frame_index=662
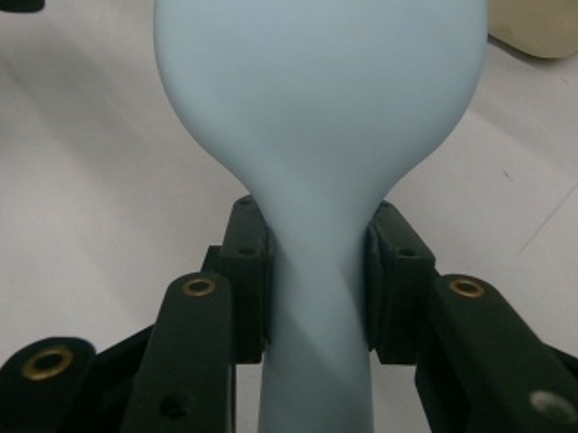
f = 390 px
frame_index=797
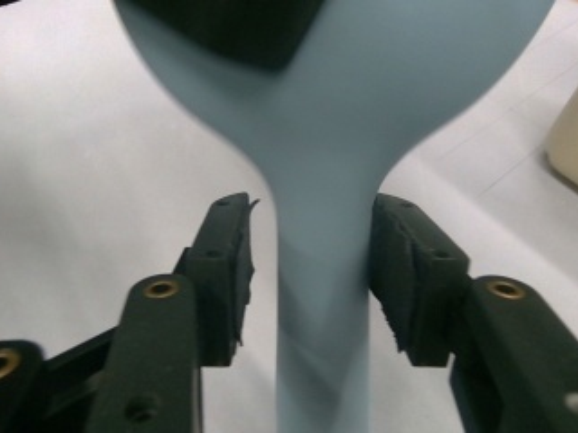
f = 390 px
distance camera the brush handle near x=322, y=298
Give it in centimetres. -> 9.6 centimeters.
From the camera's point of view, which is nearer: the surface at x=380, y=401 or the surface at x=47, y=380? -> The surface at x=47, y=380.
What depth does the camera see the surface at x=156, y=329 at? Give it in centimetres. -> 6.2 centimeters.
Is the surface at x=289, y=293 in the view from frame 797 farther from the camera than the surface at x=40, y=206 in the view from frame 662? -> No.
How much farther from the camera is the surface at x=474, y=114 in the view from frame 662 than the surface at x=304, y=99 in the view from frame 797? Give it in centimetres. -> 12.4 centimeters.
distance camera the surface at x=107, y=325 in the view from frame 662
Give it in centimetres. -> 16.0 centimeters.
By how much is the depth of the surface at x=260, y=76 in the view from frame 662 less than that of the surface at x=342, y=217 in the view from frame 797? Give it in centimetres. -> 2.3 centimeters.
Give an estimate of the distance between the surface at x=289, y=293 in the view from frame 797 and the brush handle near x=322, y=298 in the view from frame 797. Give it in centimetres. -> 0.8 centimeters.
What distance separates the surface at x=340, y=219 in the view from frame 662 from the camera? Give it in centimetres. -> 7.9 centimeters.
